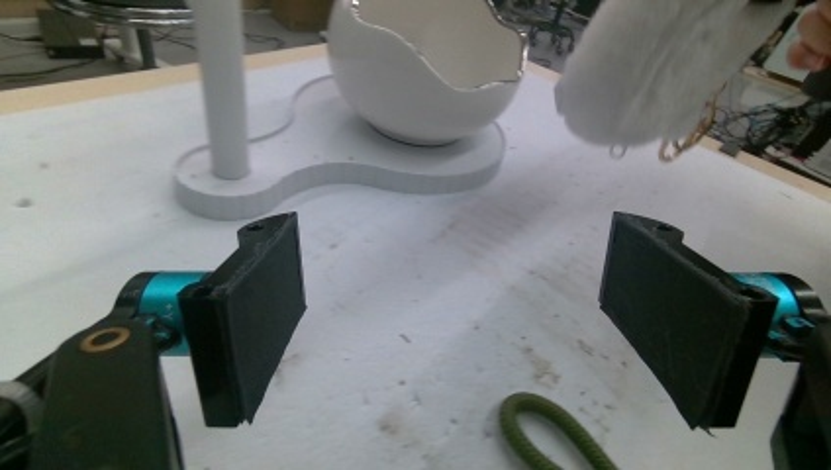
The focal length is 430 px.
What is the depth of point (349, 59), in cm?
25.9
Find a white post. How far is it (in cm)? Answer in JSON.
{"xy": [232, 155], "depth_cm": 22.6}
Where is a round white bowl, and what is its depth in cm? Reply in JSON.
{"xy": [438, 81], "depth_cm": 24.4}
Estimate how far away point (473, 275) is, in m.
0.233
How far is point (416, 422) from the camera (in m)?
0.164
